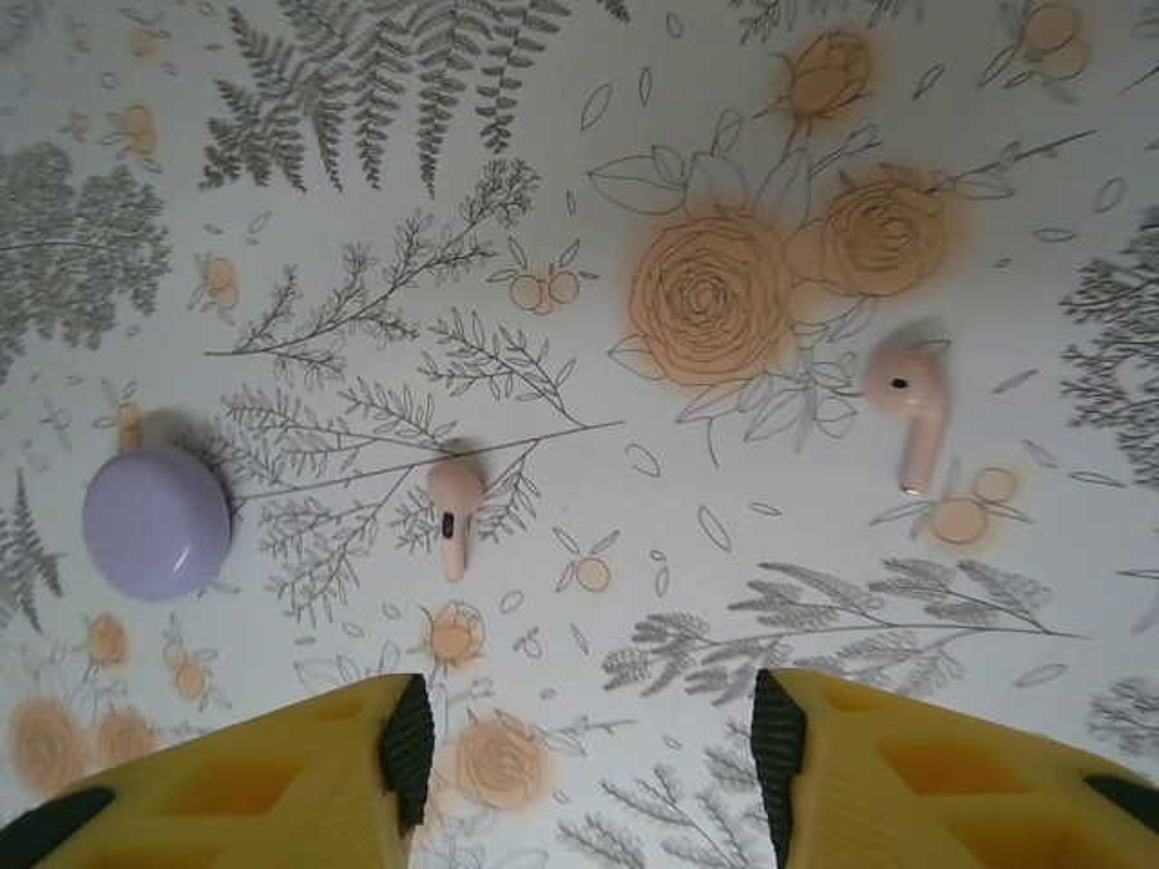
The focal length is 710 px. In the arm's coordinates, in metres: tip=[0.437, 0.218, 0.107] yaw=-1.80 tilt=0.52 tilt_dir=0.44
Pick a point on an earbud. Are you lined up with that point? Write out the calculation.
Earbud: pixel (908, 388)
Where the gripper would land: (709, 560)
Offset right in the image: about 0.045 m
Offset up in the image: about 0.042 m
Image right, in the arm's axes = (cos(yaw), sin(yaw)) = (cos(-1.80), sin(-1.80)) = (-0.227, -0.974)
Image up, in the arm's axes = (-sin(yaw), cos(yaw)) = (0.974, -0.227)
Move = offset right * image right + offset up * image up = 0.045 * (-0.227, -0.974) + 0.042 * (0.974, -0.227) = (0.031, -0.053) m
Goal = tip + move = (0.437, 0.218) + (0.031, -0.053) = (0.468, 0.165) m
Distance to move = sqrt(0.031^2 + (-0.053)^2) = 0.061 m
Lined up (within 0.02 m)? 0.061 >= 0.02, so no
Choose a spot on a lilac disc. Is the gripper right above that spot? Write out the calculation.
Lilac disc: pixel (154, 502)
Where the gripper would land: (709, 560)
Offset right in the image: about -0.162 m
Offset up in the image: about 0.013 m
Image right, in the arm's axes = (cos(yaw), sin(yaw)) = (cos(-1.80), sin(-1.80)) = (-0.227, -0.974)
Image up, in the arm's axes = (-sin(yaw), cos(yaw)) = (0.974, -0.227)
Move = offset right * image right + offset up * image up = -0.162 * (-0.227, -0.974) + 0.013 * (0.974, -0.227) = (0.049, 0.155) m
Goal = tip + move = (0.437, 0.218) + (0.049, 0.155) = (0.486, 0.373) m
Distance to move = sqrt(0.049^2 + 0.155^2) = 0.163 m
Lined up (within 0.02 m)? 0.163 >= 0.02, so no
